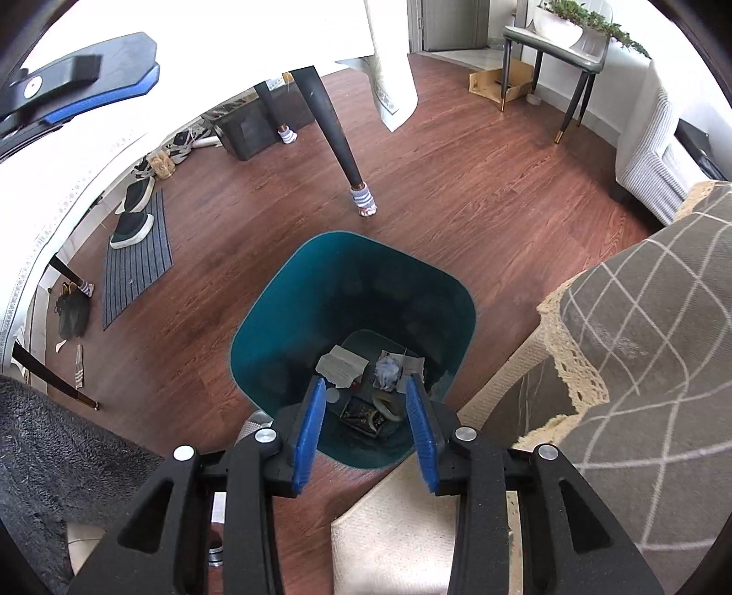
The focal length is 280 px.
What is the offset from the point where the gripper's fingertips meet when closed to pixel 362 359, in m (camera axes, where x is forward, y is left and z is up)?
(0.380, 0.007, -0.057)

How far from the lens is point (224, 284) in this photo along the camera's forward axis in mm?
678

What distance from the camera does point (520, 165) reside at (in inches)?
29.81

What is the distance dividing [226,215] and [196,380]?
521 mm

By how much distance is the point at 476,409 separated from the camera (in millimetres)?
481

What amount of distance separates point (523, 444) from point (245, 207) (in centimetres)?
90.6

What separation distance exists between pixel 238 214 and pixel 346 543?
2.956 ft

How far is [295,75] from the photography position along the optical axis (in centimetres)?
35.7

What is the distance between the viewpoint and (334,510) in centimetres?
43.7

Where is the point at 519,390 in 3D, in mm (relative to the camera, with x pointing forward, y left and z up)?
(372, -236, -125)

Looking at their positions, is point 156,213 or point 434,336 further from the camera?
point 156,213

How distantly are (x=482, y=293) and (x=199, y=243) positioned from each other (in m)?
0.820

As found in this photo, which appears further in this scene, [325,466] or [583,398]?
[325,466]

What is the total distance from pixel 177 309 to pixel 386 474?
0.682 m

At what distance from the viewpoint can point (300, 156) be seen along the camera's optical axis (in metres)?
0.869

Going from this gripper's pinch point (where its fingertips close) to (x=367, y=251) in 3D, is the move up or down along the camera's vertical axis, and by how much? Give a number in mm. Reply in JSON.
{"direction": "up", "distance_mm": 107}

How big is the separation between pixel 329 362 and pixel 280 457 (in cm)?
44.6

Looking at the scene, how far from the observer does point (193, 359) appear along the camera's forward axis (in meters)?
0.601

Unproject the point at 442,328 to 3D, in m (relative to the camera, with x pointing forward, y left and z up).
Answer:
(0.384, -0.108, -0.028)

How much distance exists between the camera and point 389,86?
1.106ft

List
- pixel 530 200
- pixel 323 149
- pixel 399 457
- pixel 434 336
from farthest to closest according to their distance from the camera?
pixel 323 149 → pixel 530 200 → pixel 434 336 → pixel 399 457

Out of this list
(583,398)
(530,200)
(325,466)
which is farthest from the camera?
(530,200)

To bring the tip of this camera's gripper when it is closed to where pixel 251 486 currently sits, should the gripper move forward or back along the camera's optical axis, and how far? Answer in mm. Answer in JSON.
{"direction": "back", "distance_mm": 74}

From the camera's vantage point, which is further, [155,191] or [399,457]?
[155,191]

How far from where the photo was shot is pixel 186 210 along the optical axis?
84.7cm

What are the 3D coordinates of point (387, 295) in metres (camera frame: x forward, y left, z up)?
(0.415, -0.033, 0.019)

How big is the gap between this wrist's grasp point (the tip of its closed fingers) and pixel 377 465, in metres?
0.149
